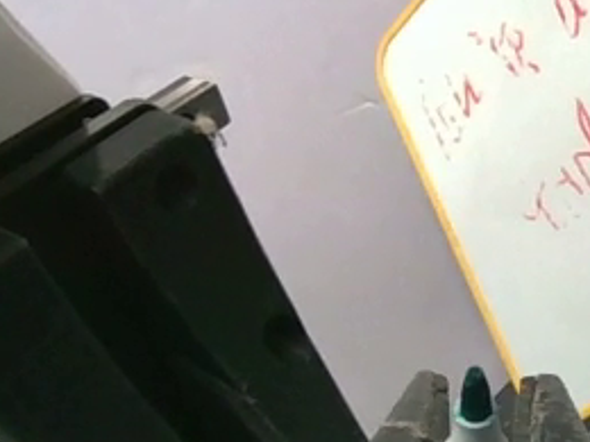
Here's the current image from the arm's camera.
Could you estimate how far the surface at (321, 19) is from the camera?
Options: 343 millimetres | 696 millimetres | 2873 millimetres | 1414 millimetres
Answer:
696 millimetres
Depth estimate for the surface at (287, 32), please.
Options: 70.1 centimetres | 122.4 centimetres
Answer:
70.1 centimetres
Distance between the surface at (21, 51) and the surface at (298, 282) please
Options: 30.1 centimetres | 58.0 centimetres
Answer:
58.0 centimetres
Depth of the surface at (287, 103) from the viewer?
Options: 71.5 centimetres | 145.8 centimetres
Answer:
71.5 centimetres
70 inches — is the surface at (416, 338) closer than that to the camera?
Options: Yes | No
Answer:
Yes
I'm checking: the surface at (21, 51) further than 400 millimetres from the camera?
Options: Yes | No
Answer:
No
